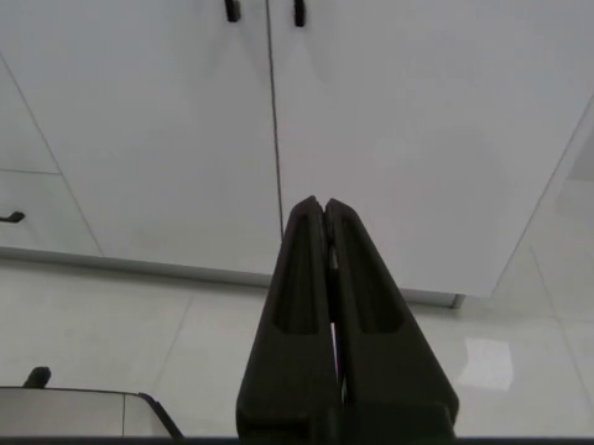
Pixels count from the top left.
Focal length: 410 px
Depth check: is pixel 97,346 in front of pixel 512,144 from the camera's point of view? Return a boolean. -> false
Depth check: is pixel 371,74 in front of pixel 442,330 from the camera's point of view? Return a boolean. -> true
Depth estimate for pixel 213,242, please. Answer in cm. Just the number. -> 73.2
For this image, determine the depth of pixel 102,346. Answer in cm. Just the number. -> 79.4
What depth would a depth sensor at the camera report for pixel 124,383? Answer in cm. Just the number. -> 74.4
